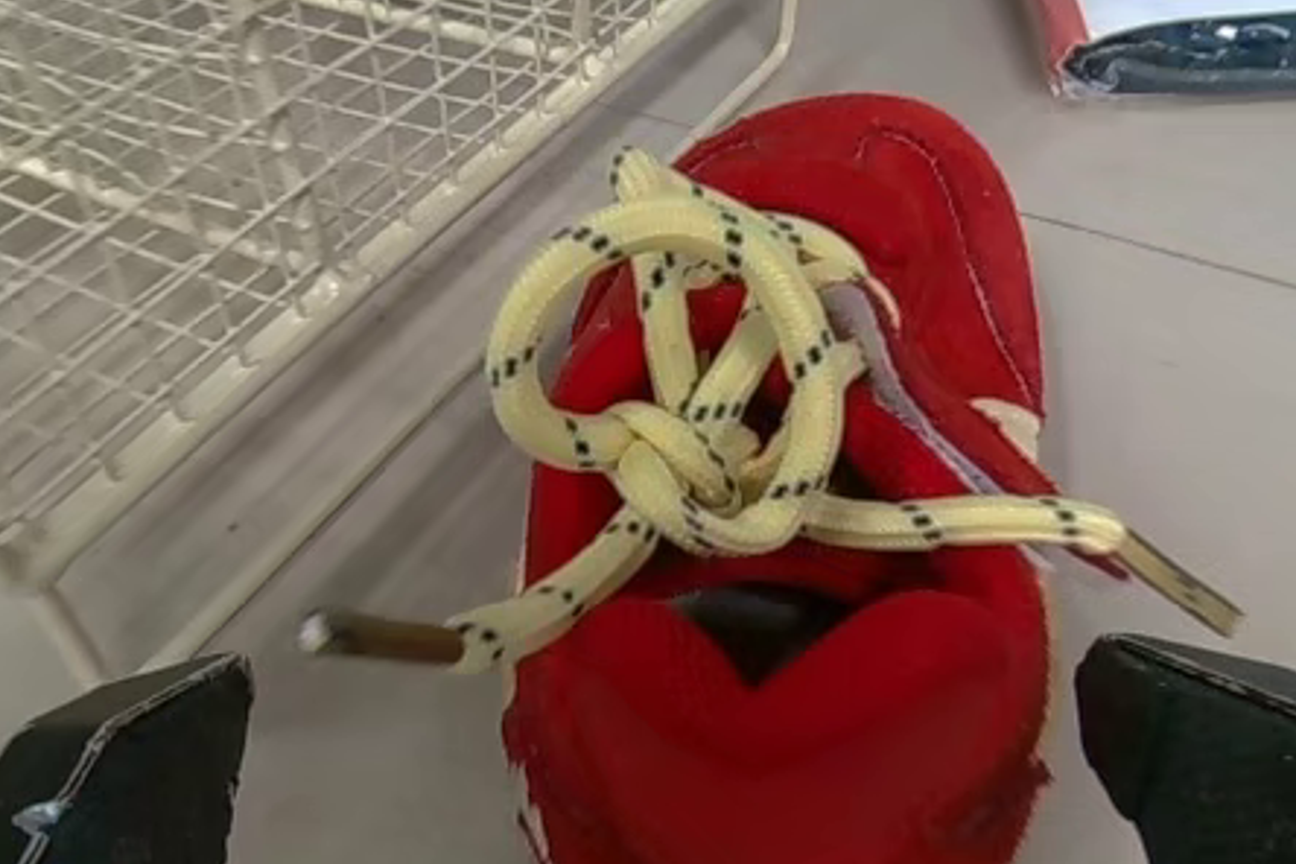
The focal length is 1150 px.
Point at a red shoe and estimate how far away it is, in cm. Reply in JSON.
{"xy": [769, 725], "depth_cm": 10.2}
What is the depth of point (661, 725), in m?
0.102
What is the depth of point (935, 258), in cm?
15.7
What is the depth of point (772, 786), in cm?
10.1
